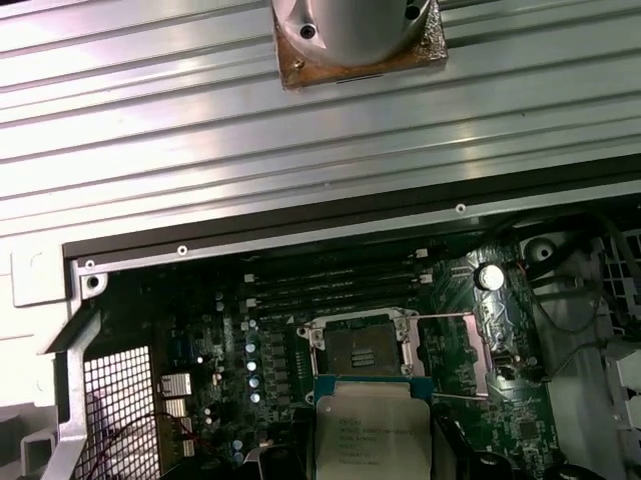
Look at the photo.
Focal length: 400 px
Relative to the camera, the green motherboard at [215, 340] sits at a depth of 34 centimeters.
The cpu cover at [456, 356] is at a depth of 32 centimeters.
As far as I can tell, the surface at [30, 135] is 40 centimeters from the camera.
The picture puts the surface at [505, 394] at a depth of 32 centimeters.
